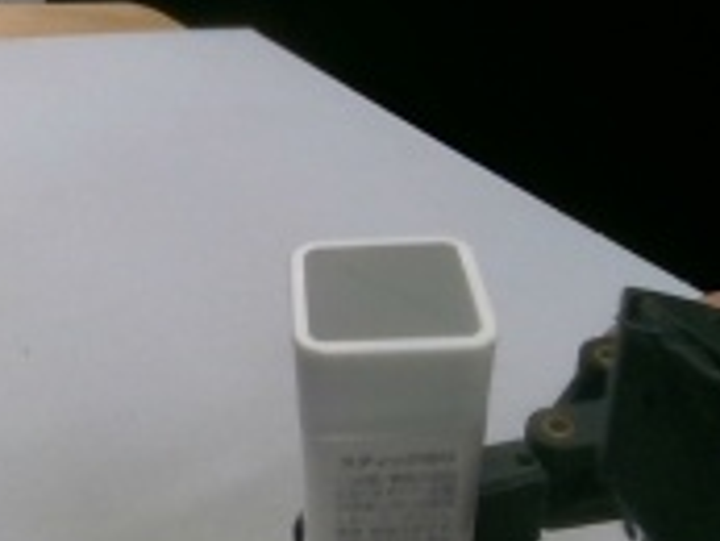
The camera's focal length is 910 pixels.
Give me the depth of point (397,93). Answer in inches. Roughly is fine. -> about 51 inches
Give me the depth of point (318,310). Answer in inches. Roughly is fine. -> about 4 inches
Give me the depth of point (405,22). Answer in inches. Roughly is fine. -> about 50 inches
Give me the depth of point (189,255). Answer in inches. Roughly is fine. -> about 14 inches
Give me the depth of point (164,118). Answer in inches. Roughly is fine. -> about 18 inches
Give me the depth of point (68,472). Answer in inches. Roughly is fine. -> about 9 inches
